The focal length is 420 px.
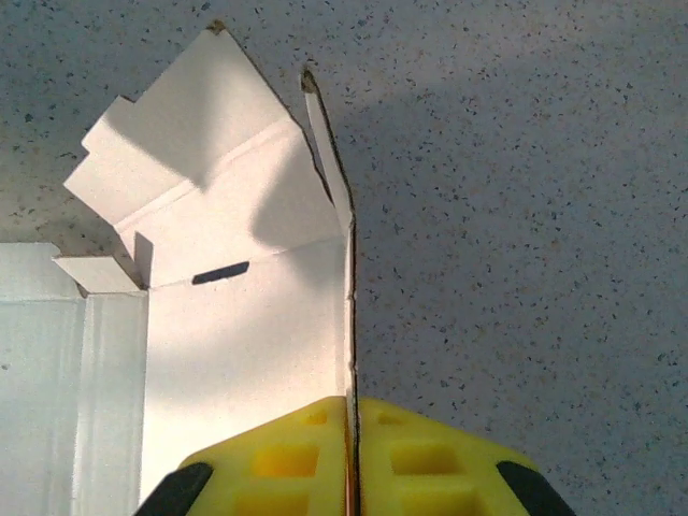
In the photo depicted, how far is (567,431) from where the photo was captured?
21.6cm

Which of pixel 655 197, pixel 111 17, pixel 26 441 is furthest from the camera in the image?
pixel 655 197

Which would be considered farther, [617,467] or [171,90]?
[617,467]

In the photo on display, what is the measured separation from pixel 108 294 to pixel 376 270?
0.127 m

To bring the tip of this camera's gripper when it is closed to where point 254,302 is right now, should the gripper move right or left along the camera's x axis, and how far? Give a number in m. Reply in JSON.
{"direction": "left", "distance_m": 0.030}

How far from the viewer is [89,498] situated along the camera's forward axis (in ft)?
0.579

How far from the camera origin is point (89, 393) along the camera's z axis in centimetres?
18.3

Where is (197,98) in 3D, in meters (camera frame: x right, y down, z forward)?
(-0.038, -0.042, 0.106)

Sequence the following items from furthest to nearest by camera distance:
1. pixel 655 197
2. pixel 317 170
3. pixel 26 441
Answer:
pixel 655 197 > pixel 26 441 > pixel 317 170

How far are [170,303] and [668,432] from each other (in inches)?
10.35

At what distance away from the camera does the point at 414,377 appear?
208 mm

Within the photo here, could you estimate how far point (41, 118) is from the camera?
0.656 ft

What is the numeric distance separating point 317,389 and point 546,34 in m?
0.263

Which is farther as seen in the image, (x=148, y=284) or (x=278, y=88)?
(x=278, y=88)

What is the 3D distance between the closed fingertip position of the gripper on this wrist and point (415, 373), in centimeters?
12.2

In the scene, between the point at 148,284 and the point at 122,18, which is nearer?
the point at 148,284

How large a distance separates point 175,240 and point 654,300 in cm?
25.4

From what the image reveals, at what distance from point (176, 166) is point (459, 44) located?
19.3 cm

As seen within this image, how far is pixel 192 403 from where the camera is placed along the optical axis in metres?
0.155

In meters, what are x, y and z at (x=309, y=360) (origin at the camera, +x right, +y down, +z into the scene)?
(-0.010, 0.026, 0.110)

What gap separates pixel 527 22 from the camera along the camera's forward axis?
256mm

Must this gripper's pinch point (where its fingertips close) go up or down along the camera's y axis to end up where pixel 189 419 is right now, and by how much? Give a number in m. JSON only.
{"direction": "down", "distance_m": 0.024}

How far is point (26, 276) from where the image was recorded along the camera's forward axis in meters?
0.187

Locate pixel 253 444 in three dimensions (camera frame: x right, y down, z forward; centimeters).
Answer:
(-1.5, 3.0, 6.9)

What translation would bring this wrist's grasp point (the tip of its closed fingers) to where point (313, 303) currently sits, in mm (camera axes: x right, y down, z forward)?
(-10, -24, 18)

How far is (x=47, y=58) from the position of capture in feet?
0.673

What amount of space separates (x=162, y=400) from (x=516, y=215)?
19.8 centimetres
